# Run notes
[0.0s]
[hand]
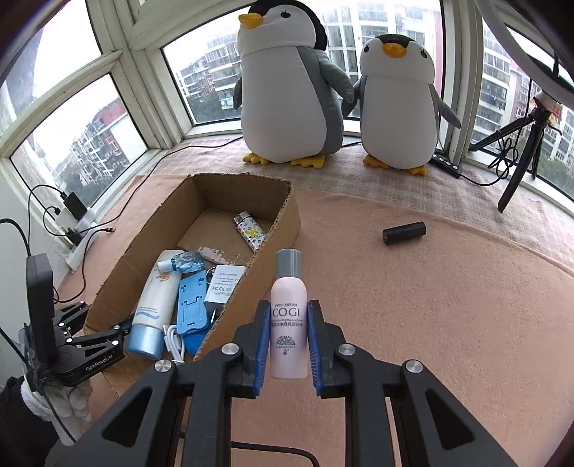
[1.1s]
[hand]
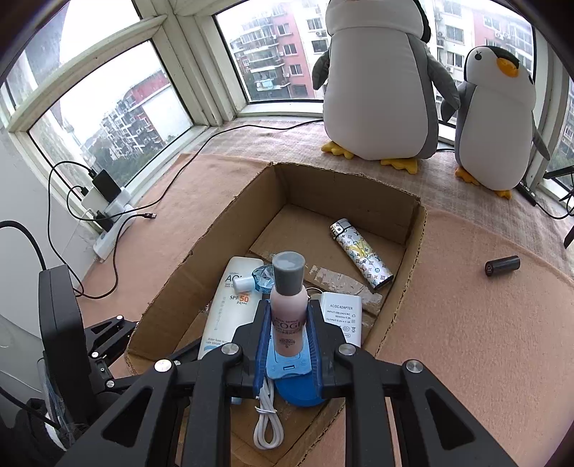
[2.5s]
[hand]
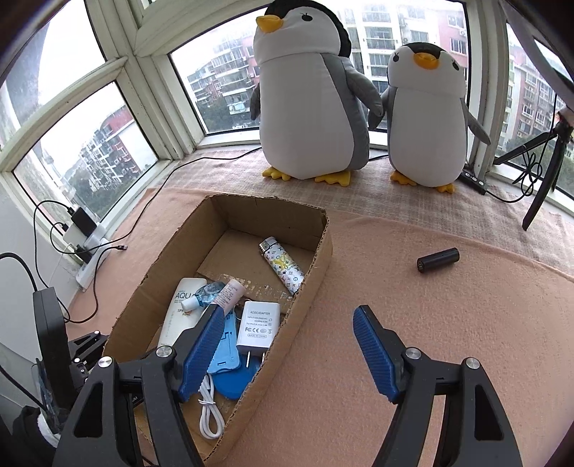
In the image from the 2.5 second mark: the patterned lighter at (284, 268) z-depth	22.9 cm
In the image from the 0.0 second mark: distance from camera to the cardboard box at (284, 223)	20.2 cm
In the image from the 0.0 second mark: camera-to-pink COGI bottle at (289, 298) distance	10.9 cm
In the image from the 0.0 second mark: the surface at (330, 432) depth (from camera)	13.5 cm
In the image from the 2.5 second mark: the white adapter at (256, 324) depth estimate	18.3 cm
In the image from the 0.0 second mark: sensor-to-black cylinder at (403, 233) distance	21.9 cm
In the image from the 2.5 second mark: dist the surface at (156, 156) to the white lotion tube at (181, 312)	53.7 cm
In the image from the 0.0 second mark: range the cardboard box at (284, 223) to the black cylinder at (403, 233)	13.2 cm
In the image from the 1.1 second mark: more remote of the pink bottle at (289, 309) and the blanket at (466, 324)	the blanket
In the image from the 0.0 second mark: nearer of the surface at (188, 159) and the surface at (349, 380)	the surface at (349, 380)
